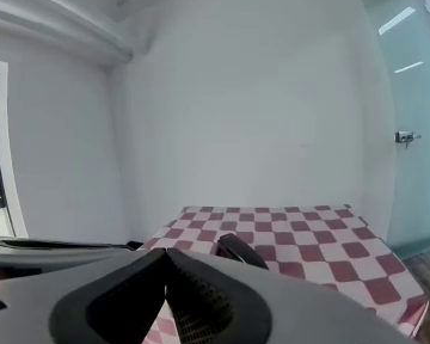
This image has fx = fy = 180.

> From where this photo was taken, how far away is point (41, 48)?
0.735 metres or so.
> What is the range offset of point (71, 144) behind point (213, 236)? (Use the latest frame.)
Point (71, 144) is 0.416 metres farther back.
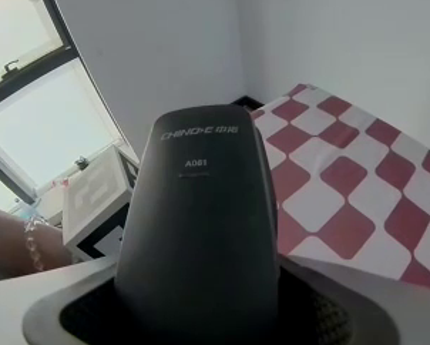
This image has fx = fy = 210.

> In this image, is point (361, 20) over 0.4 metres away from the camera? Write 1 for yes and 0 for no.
1
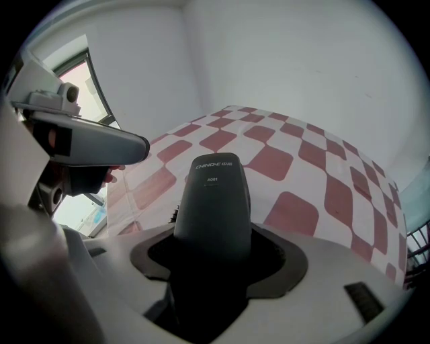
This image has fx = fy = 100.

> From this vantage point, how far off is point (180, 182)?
Close to 0.166 metres.
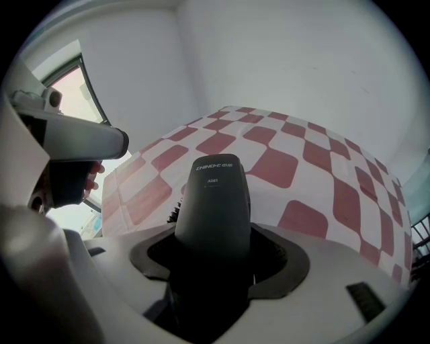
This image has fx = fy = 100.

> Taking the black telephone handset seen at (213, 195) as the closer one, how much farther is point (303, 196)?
Around 0.029 metres, I think.
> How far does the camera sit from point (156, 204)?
About 0.140 metres from the camera.
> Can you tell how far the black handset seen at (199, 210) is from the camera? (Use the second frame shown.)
Approximately 0.082 metres.
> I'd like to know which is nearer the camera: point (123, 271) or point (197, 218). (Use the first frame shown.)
Point (123, 271) sits closer.
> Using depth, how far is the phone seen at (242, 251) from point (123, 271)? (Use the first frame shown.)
Around 0.464 metres, point to point.
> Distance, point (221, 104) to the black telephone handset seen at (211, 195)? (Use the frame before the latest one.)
Around 1.296 metres.
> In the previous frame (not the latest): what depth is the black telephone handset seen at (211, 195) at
Roughly 0.082 metres.
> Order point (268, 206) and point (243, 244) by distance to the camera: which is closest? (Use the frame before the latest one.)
Going with point (243, 244).
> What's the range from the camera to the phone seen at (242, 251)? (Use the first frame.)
That's 0.483 metres.
